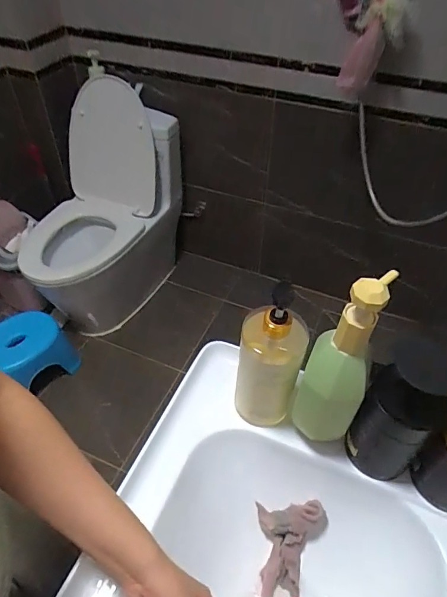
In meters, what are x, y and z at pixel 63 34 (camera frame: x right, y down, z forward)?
(-0.594, -0.983, 1.577)

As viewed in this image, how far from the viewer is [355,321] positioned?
1.324 ft

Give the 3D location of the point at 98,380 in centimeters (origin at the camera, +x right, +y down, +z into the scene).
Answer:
(-50.8, 33.3, 171.7)

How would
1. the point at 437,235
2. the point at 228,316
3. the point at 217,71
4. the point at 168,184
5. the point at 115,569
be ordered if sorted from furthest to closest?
the point at 228,316 → the point at 168,184 → the point at 217,71 → the point at 437,235 → the point at 115,569

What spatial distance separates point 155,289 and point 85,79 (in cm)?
88.1

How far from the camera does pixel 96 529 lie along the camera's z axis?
1.266 ft

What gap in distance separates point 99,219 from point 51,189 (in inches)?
9.45

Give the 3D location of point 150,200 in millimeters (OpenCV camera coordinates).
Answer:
(-294, -395, 1716)

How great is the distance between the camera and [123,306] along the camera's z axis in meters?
1.83

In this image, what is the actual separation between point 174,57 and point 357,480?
1564 millimetres

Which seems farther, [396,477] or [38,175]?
[38,175]

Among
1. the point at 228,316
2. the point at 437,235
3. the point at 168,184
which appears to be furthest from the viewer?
the point at 228,316

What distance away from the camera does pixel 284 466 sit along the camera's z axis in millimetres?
576

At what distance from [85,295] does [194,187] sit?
26.50 inches

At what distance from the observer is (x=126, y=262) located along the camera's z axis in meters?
1.86

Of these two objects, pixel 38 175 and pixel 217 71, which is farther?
pixel 38 175

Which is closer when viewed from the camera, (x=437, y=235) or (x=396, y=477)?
(x=396, y=477)

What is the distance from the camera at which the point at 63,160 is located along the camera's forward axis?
5.679 feet

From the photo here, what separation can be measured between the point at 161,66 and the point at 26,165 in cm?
67.5

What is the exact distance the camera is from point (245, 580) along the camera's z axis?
1.960ft

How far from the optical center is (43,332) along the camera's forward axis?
1543 mm

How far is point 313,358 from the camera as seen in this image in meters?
0.47

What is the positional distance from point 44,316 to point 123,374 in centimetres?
38.6
